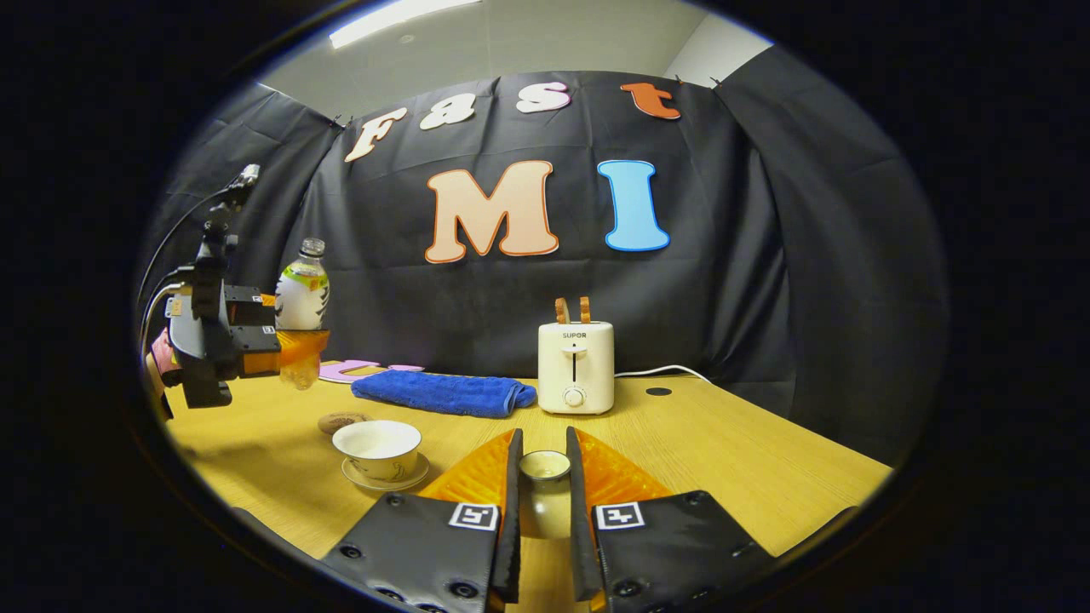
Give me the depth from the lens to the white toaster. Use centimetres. 42.8cm or so.
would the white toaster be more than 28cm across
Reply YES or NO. NO
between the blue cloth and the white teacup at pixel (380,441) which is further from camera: the blue cloth
